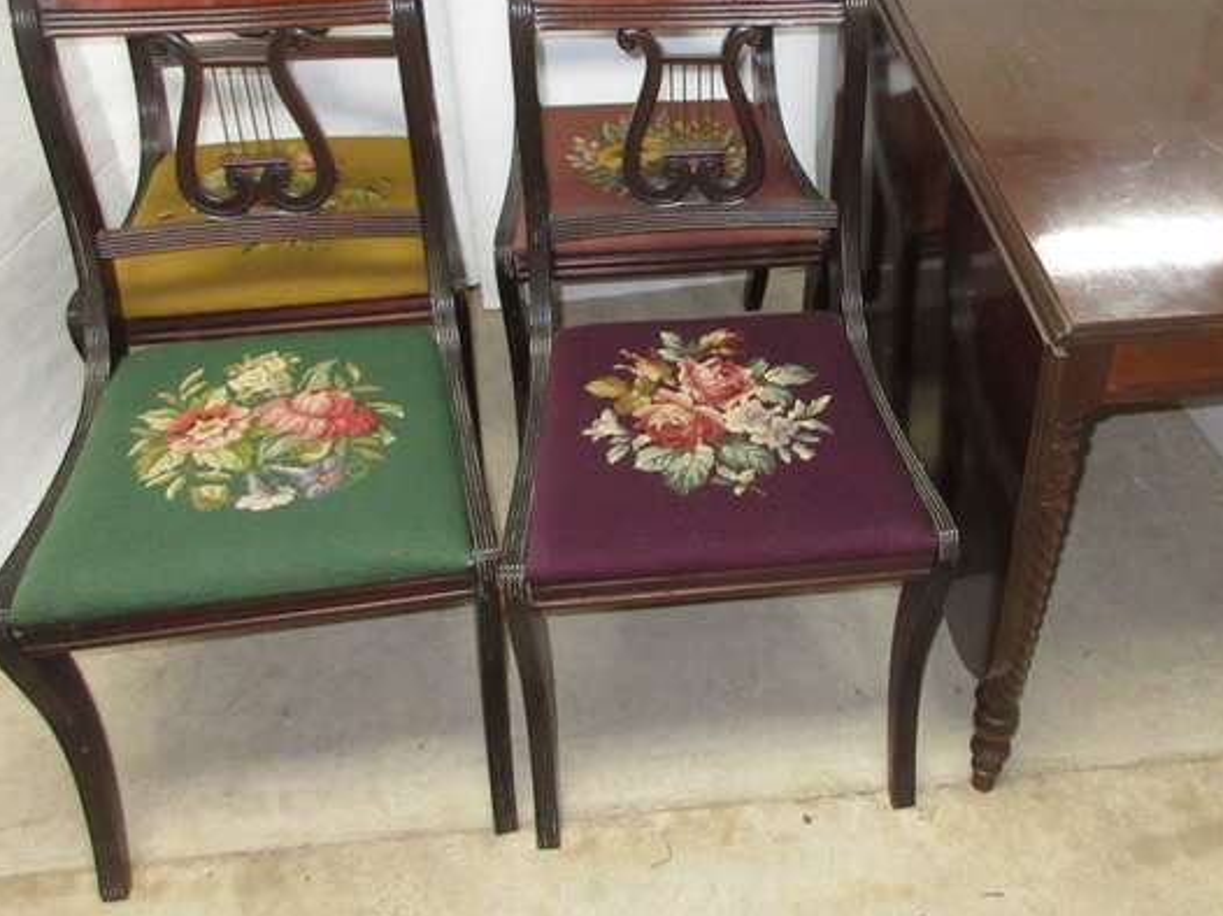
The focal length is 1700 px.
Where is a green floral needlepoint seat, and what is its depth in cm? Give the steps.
Location: (254, 475)
Edges: (36, 549), (449, 419)
Size in the image = √((449 − 36)² + (549 − 419)²) = 433 px
Physical size ≈ 43.7 cm
Distance = focal length × physical size / size in the image = 1700 × 43.7 / 433 = 171.6 cm
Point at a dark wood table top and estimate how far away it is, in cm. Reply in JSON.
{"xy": [1186, 122], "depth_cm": 175.9}
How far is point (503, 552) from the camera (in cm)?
167.2
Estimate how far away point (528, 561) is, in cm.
165.8
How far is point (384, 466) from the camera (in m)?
1.74
